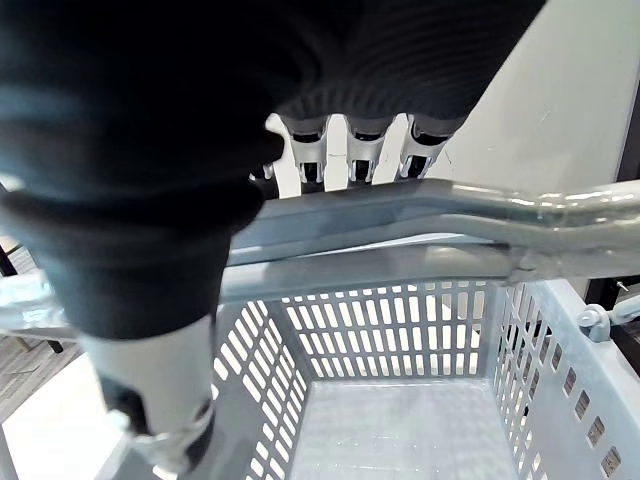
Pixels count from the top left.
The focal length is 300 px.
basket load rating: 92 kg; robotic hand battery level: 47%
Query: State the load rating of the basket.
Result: The basket's load rating is 92 kg.
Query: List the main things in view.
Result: Robotic hand, plastic basket, grey bars, pale wall
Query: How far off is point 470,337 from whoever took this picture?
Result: roughly 357 millimeters
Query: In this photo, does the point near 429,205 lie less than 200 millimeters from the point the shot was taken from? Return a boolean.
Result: true
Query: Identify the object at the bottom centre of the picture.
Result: It is a grey plastic basket with slotted sides.
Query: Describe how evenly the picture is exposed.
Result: The exposure is uneven, with very dark areas at the top and washed-out bright patches at the lower left.
